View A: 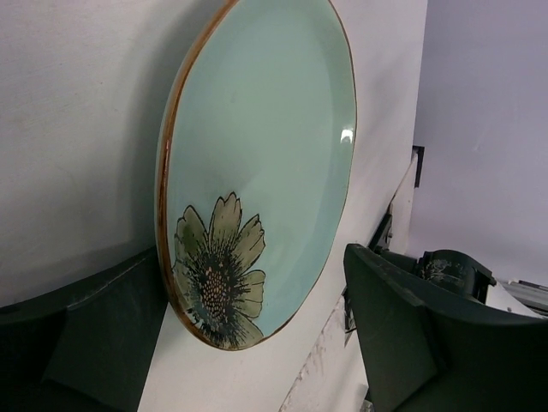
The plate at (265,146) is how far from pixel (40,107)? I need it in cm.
11.5 cm
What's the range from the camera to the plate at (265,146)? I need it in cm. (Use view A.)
Close to 18.8 cm.
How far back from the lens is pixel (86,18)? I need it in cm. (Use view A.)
9.6 cm from the camera.
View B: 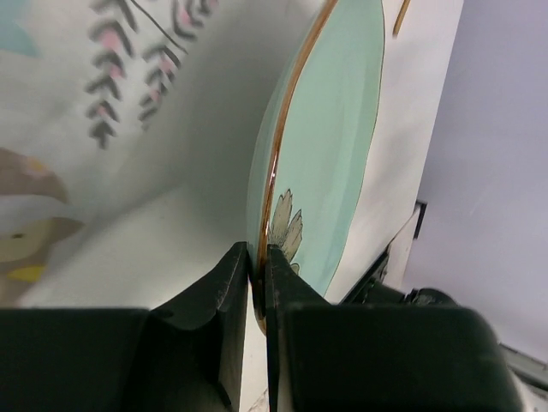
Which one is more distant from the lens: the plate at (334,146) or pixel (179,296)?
The plate at (334,146) is deeper.
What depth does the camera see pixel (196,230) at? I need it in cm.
20.0 cm, roughly.
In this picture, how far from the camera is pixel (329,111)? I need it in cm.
20.2 cm.
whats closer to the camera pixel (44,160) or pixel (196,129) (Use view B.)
Pixel (44,160).
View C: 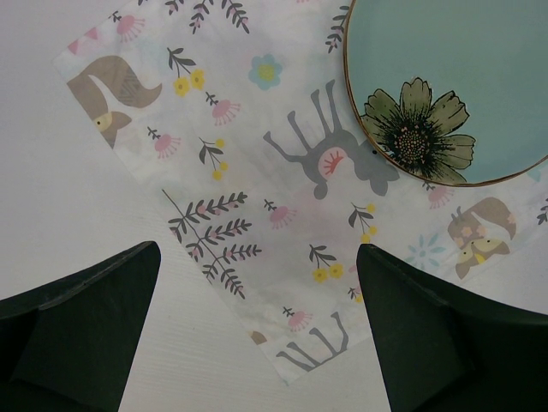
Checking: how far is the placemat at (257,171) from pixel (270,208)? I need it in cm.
It's about 3.3 cm.
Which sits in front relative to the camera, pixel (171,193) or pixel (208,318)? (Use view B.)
Pretty sure it's pixel (208,318).
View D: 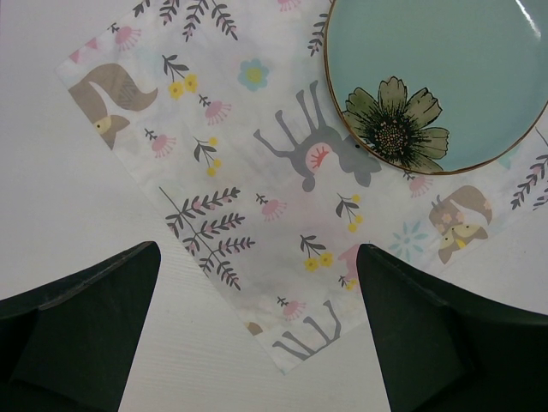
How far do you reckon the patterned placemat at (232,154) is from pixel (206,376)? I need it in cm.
Around 22.2 cm.
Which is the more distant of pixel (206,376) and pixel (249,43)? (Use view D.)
Pixel (206,376), by depth.
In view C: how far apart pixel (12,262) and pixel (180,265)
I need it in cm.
That's roughly 15.6 cm.
